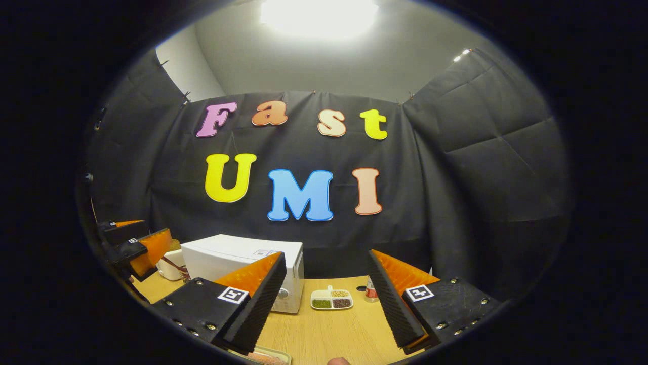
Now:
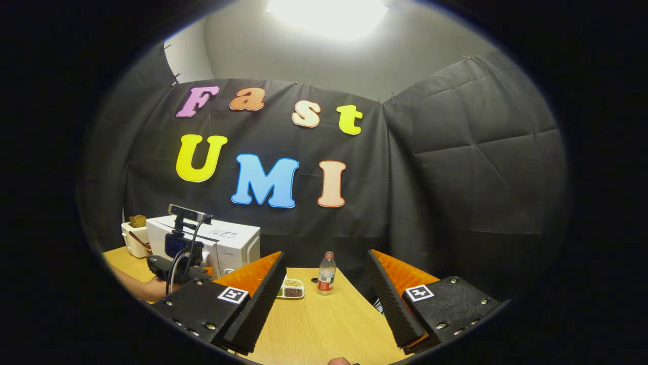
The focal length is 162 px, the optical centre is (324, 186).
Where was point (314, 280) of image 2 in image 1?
[360, 288]
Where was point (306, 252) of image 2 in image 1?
[349, 261]
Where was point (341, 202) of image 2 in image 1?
[378, 208]
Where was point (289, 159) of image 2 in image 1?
[323, 171]
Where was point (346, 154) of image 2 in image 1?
[377, 160]
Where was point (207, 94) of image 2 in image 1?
[225, 111]
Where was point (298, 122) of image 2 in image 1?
[325, 132]
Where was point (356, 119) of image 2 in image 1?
[381, 124]
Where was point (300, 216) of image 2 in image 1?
[339, 226]
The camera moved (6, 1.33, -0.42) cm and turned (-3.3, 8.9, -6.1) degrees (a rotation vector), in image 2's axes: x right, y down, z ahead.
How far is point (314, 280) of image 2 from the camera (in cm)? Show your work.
Same point in image 1: (360, 288)
Lens distortion: too large to triangulate
Estimated depth: about 60.8 cm
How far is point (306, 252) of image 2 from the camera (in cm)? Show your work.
Same point in image 1: (349, 261)
Lens distortion: too large to triangulate
Estimated depth: about 81.4 cm
